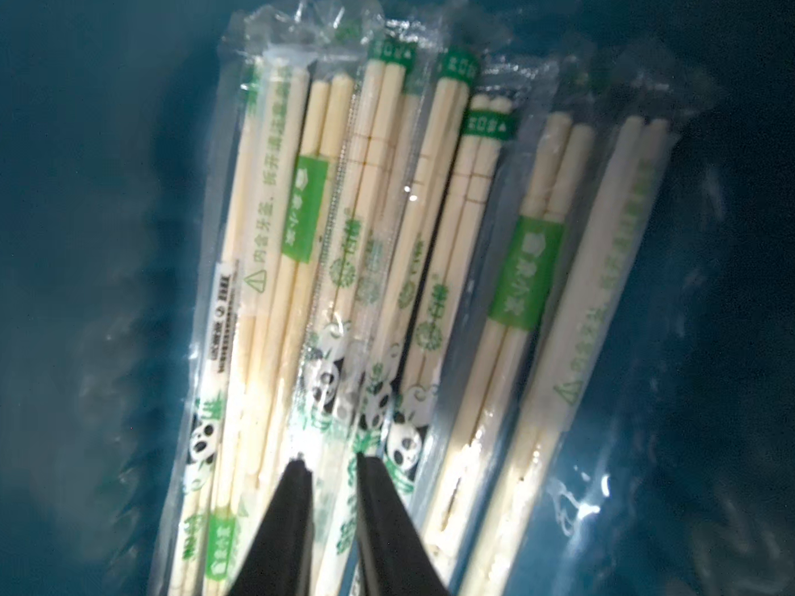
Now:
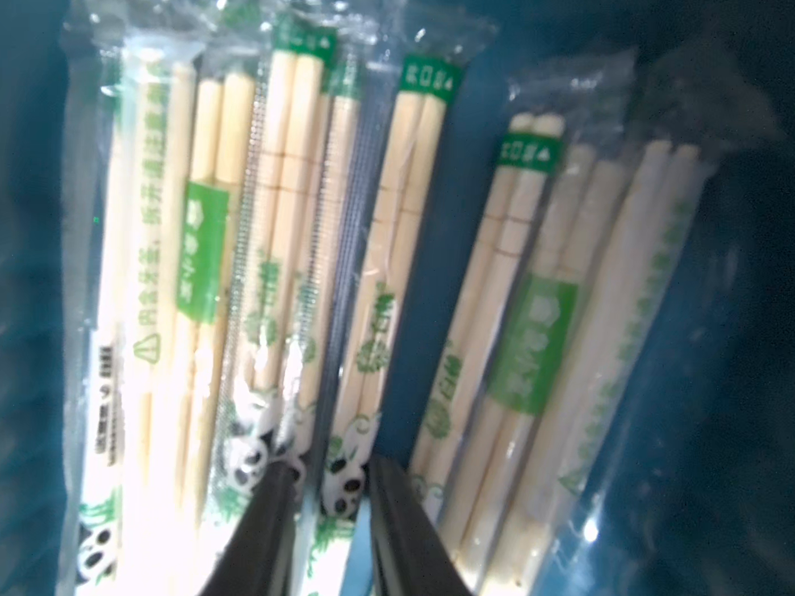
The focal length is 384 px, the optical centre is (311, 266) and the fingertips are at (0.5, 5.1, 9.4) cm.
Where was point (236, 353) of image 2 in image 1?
[322, 290]
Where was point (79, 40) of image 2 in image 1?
[231, 49]
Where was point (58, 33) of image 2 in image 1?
[217, 43]
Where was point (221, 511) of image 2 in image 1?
[301, 419]
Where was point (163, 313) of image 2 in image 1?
[270, 254]
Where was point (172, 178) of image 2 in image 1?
[286, 152]
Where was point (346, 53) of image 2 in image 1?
[422, 62]
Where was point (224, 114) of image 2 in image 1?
[329, 105]
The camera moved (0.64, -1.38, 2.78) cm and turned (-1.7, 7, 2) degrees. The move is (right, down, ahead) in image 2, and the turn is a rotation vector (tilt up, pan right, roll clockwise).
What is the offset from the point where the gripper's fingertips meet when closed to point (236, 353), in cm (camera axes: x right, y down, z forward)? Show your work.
In image 1: (322, 290)
Lens distortion: small
Corrected for the turn = (322, 290) rotated by (1.7, -7, -2) degrees = (276, 279)
Disparity in y = 279 − 353 = -74 px
Pixels from centre = 279 − 266 = 13 px
Depth = (focal length × move down − pixels from centre × move ahead) ÷ disparity = (384 × (-1.38) − 13 × 2.78) ÷ (-74) = (-529.92 − 36.14) ÷ (-74) = -566.06 ÷ (-74) = 7.6 cm
Right of the camera = (x − centre x) × depth ÷ focal length = (236 − 311) × 7.6 ÷ 384 = -1.5 cm
Down from the camera = (y − centre y) × depth ÷ focal length = (353 − 266) × 7.6 ÷ 384 = 1.7 cm
From the fingertips = (right, down, depth) − fingertips = (-1.5, 1.7, 7.6) − (0.5, 5.1, 9.4) = (-2.0, -3.4, -1.8) cm
Would closing now pinch that exact spot? no
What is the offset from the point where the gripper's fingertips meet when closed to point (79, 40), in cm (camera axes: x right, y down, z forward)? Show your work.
In image 1: (231, 49)
Lens distortion: small
Corrected for the turn = (231, 49) rotated by (1.7, -7, -2) degrees = (170, 30)
Disparity in x = 170 − 79 = 91 px
Pixels from centre = 170 − 311 = -141 px
Depth = (focal length × move right − pixels from centre × move ahead) ÷ disparity = (384 × 0.64 − (-141) × 2.78) ÷ 91 = (245.76 − (-391.98)) ÷ 91 = 637.74 ÷ 91 = 7.0 cm
Right of the camera ≈ -4.3 cm
Down from the camera ≈ -3.9 cm
From the fingertips = (right, down, depth) − fingertips = (-4.3, -3.9, 7.0) − (0.5, 5.1, 9.4) = (-4.8, -9.0, -2.4) cm
Would closing now pinch that exact spot? no
